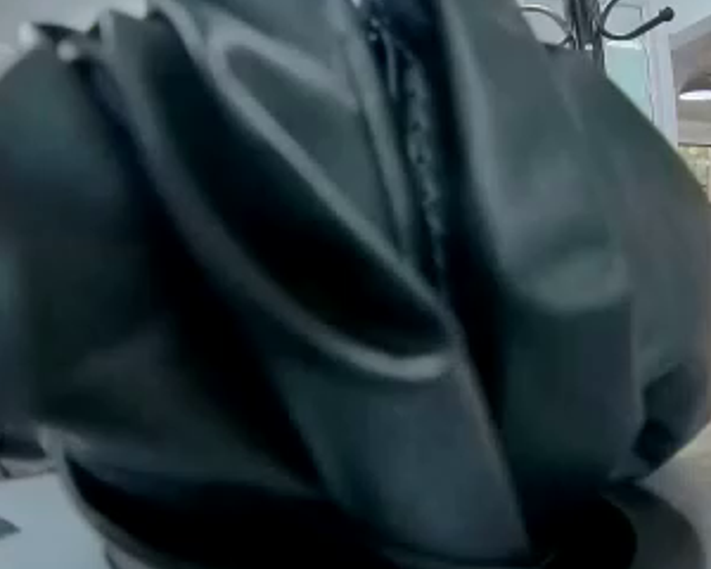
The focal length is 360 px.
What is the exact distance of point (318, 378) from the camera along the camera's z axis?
0.069 metres

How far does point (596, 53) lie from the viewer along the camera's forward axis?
38.4 cm

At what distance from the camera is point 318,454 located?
0.071m

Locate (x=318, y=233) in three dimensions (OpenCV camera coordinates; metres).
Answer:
(-0.007, -0.010, 0.069)

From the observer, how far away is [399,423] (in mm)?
70

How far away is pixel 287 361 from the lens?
6.8 centimetres

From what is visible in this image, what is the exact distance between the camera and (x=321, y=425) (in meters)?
0.070

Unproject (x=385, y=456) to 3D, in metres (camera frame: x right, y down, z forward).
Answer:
(0.006, 0.036, 0.071)

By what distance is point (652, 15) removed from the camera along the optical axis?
147.3cm

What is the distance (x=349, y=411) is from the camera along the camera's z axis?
7.0 centimetres

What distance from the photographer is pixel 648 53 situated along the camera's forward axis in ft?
5.210
